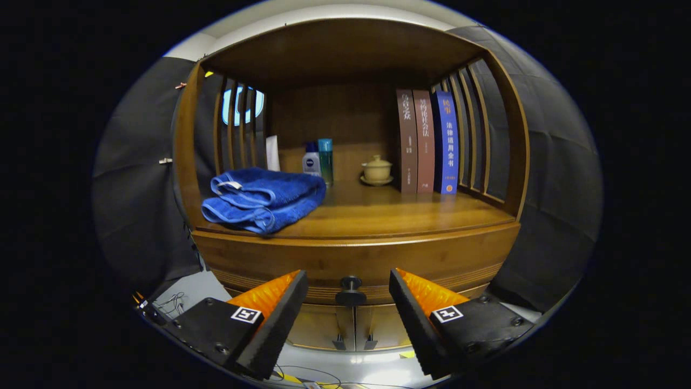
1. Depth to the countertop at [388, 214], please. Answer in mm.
approx. 258 millimeters
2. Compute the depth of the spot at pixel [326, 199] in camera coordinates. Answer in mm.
approx. 349 millimeters
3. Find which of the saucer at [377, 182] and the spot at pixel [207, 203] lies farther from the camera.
the saucer at [377, 182]
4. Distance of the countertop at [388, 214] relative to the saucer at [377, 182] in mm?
approx. 193 millimeters
